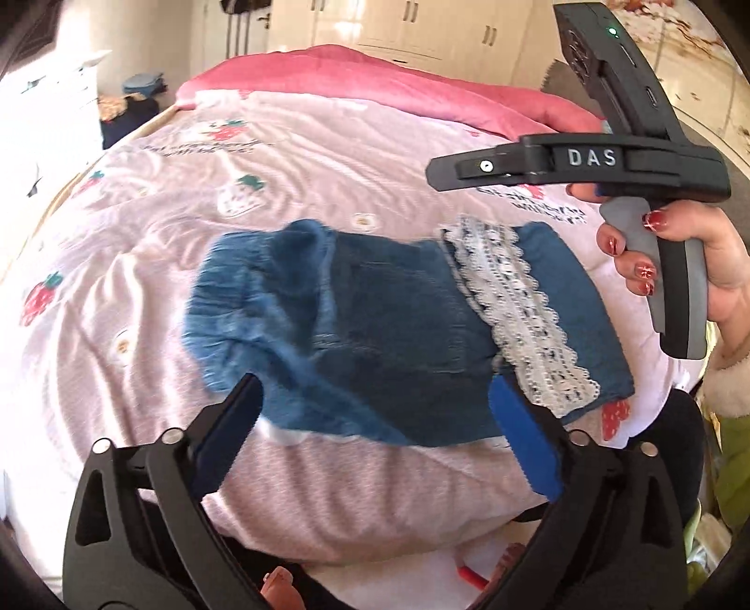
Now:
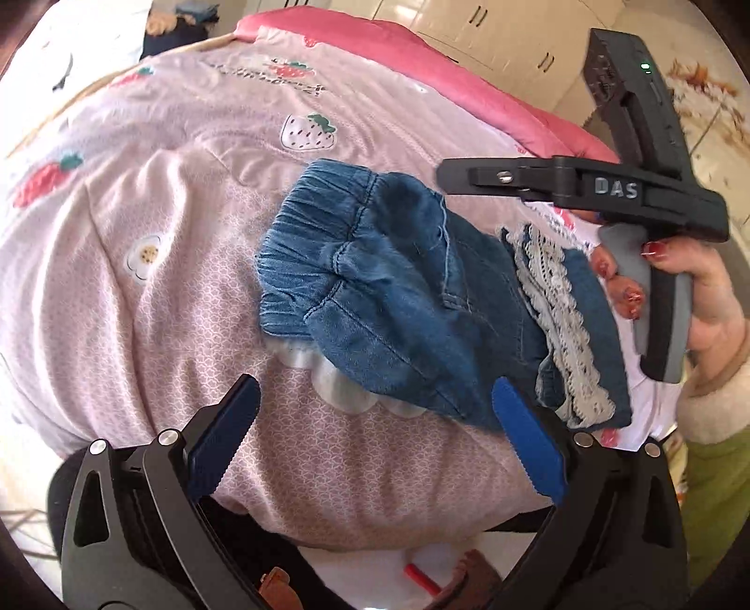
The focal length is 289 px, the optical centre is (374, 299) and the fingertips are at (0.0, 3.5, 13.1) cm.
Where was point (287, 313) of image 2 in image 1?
[214, 374]
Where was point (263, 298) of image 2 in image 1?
[201, 365]
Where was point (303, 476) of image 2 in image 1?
[261, 501]
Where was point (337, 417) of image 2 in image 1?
[277, 450]
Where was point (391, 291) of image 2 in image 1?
[272, 345]
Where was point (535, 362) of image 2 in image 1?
[485, 361]
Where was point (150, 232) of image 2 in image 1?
[121, 328]
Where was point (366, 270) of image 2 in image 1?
[248, 332]
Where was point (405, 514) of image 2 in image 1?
[364, 529]
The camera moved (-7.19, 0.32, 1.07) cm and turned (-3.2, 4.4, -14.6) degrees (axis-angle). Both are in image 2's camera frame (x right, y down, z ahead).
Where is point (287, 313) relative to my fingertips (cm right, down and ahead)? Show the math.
Same point in image 1: (214, 374)
Lens distortion: too large to triangulate
Depth by eye ≈ 13.9 cm
Right of the camera = (x - centre x) · depth / focal length = (287 - 374) · 13.9 / 289 = -4.2 cm
Down from the camera = (y - centre y) · depth / focal length = (313 - 299) · 13.9 / 289 = 0.7 cm
Offset = (right, down, depth) - fingertips = (-4.2, 0.7, 13.9) - (0.0, 3.5, 13.1) = (-4.2, -2.8, 0.8) cm
Between the fingers? no
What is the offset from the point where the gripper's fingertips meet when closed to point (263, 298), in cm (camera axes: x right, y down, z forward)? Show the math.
Same point in image 1: (201, 365)
Lens distortion: too large to triangulate
Depth by eye ≈ 14.3 cm
Right of the camera ≈ -5.8 cm
Down from the camera ≈ -0.1 cm
Offset = (right, down, depth) - fingertips = (-5.8, -0.1, 14.3) - (0.0, 3.5, 13.1) = (-5.8, -3.6, 1.2) cm
Between the fingers? no
